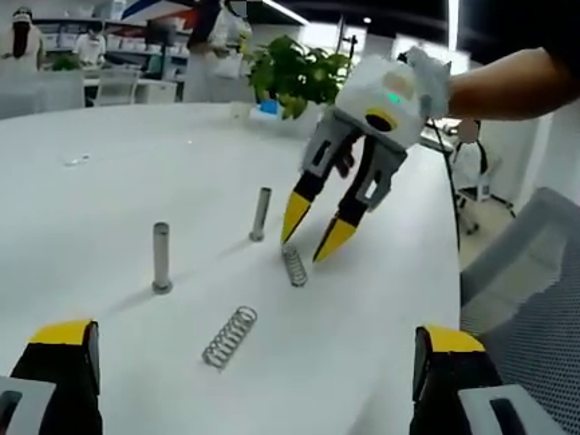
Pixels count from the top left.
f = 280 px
Please verify whether the lens is less than 8 centimeters from the point at x=391, y=415. True or false?
false

For this image, is the camera closer to the point at x=504, y=217 or not, when compared with the point at x=74, y=193? True or false?
false

What's the z-distance of the point at x=399, y=242 from the camera?
36.7 centimeters from the camera.

At what distance from the camera does the point at x=247, y=331 appear?
Approximately 19.0 centimeters.

